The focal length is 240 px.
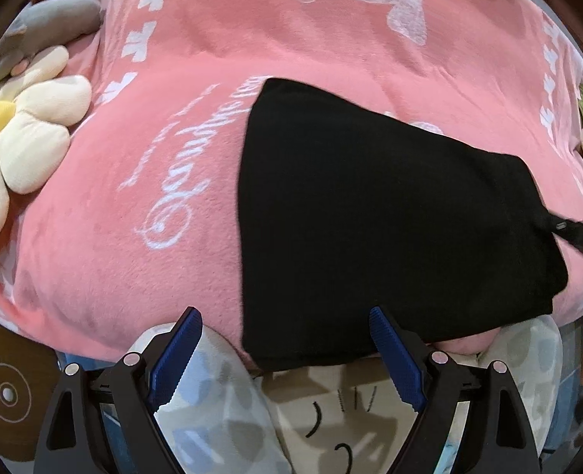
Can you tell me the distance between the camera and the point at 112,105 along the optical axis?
1.016 feet

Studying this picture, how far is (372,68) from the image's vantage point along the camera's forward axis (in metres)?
0.38

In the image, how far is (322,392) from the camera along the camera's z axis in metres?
0.17

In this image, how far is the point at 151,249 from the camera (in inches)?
6.96

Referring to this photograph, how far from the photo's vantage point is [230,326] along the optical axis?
17.5cm

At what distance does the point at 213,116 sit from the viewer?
234 mm

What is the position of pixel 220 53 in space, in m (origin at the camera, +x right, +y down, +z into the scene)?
(-0.144, -0.385, 0.373)

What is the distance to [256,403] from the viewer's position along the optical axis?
16.4cm

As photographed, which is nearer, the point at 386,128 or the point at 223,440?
the point at 223,440

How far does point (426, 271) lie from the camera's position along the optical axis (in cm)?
12.4

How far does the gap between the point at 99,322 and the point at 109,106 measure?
39.8cm

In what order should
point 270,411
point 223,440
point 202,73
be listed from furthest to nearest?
1. point 202,73
2. point 270,411
3. point 223,440

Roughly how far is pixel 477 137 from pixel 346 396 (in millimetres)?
382

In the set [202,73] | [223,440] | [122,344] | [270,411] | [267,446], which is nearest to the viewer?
[223,440]

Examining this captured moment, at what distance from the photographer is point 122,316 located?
184 mm

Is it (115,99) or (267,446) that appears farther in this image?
(115,99)

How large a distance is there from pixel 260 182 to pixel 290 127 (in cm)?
5.1

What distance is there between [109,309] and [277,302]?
19.1 cm

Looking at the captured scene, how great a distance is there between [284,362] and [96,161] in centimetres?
31.1

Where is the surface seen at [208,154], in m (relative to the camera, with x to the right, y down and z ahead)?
(-0.075, -0.075, 0.199)

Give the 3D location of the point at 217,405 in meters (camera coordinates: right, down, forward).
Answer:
(-0.052, 0.119, 0.132)

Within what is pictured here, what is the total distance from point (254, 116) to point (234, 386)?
215 millimetres

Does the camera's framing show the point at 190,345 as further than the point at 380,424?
No
